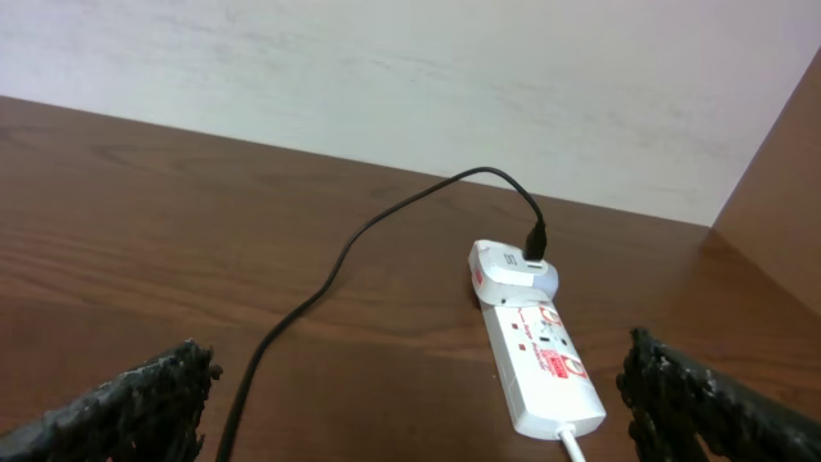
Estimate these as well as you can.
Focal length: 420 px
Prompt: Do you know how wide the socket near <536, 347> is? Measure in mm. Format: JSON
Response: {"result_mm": 59}

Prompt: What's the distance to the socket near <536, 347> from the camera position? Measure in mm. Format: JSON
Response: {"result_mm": 307}

